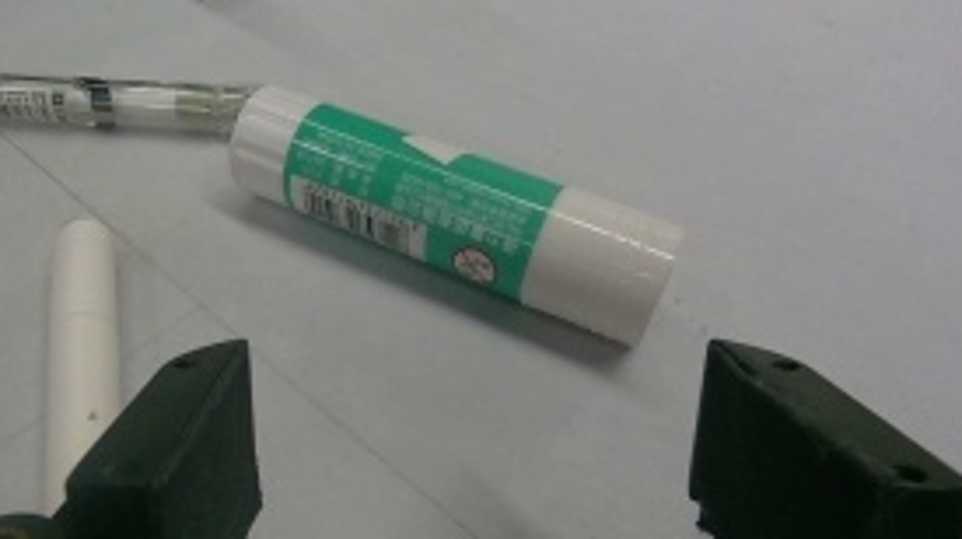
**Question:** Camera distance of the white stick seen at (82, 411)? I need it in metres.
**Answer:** About 0.133 metres

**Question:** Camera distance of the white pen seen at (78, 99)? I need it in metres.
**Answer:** About 0.189 metres

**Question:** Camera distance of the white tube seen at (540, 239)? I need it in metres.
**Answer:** About 0.149 metres

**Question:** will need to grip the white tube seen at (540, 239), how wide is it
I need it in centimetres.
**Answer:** About 2.4 centimetres

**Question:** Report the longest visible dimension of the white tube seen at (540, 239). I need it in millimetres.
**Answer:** About 96 millimetres

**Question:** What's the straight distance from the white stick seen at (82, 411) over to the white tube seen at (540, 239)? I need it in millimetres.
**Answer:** About 91 millimetres

